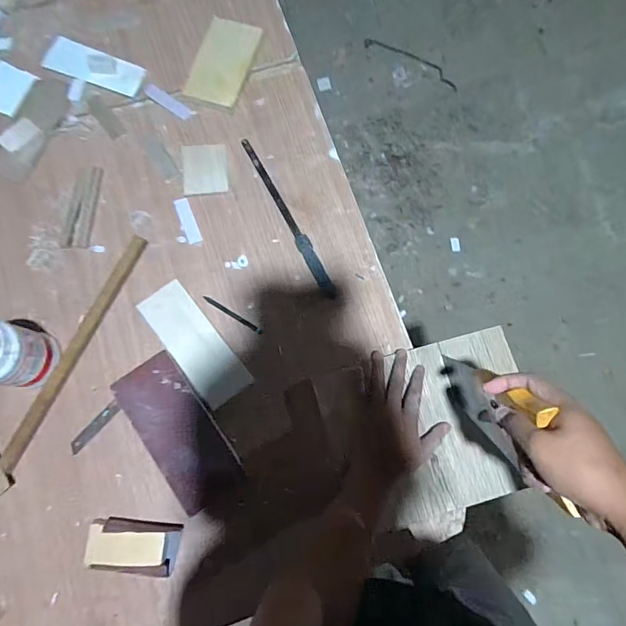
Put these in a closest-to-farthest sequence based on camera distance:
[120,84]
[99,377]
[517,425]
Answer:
1. [517,425]
2. [99,377]
3. [120,84]

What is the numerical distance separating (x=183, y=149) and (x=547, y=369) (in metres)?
1.265

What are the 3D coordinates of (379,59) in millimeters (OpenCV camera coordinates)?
(253, -968, 1595)

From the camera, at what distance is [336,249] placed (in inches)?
25.77

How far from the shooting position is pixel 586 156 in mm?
1520

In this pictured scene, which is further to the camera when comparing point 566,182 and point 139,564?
point 566,182

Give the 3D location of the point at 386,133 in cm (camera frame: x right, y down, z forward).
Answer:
(26.4, -64.9, 151.3)

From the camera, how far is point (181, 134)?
685 millimetres

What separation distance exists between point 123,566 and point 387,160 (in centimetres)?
138.3

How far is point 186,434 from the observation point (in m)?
0.573

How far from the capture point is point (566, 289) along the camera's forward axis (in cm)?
140.6

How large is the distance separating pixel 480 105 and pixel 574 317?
822 mm

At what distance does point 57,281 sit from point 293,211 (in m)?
0.367

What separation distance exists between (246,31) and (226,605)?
0.872m

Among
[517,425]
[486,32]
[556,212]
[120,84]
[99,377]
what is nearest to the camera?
[517,425]

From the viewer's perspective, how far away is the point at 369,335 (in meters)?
0.626

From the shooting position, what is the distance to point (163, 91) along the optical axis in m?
0.694

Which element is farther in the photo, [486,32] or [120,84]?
[486,32]

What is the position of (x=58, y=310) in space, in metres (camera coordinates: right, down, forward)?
(-0.369, -0.004, 0.607)

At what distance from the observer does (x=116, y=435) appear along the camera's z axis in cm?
57.1

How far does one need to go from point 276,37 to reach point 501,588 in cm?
96.4

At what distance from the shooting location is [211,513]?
557mm

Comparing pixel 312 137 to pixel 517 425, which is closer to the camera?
pixel 517 425
